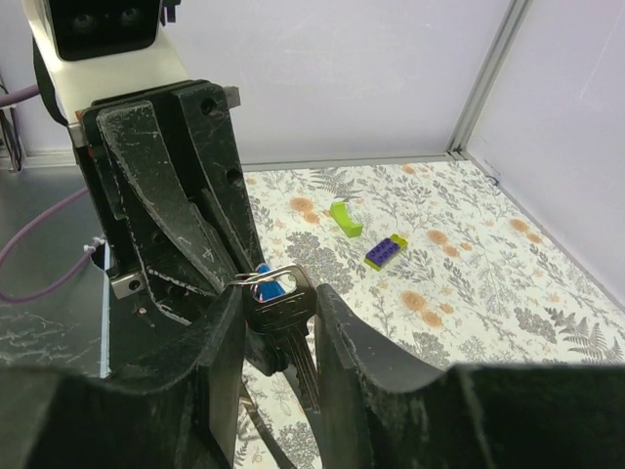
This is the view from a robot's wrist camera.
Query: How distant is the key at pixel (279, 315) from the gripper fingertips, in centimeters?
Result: That's about 1.1 centimeters.
